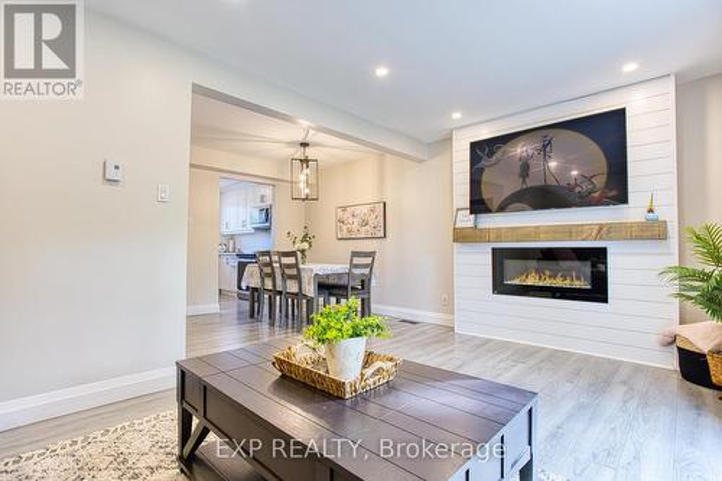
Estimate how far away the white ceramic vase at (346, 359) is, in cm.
125.8
